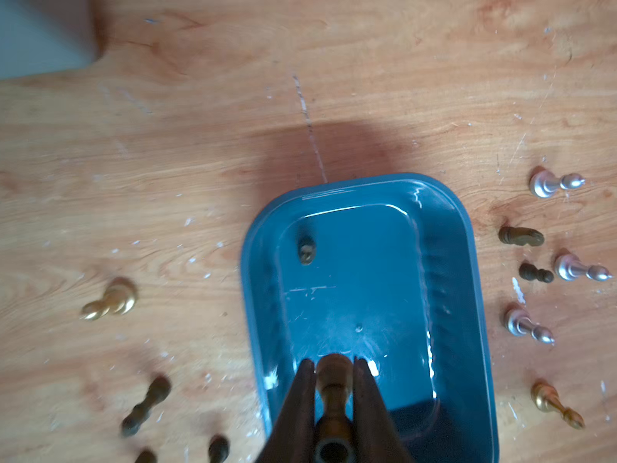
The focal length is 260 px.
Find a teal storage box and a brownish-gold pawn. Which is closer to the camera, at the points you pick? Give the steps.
Teal storage box: at (249, 281), depth: about 17.2 cm
Brownish-gold pawn: at (333, 380), depth: about 9.0 cm
Depths: 9.0 < 17.2
Answer: brownish-gold pawn
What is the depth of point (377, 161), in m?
0.239
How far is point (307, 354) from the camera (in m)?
0.237
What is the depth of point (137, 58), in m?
0.216
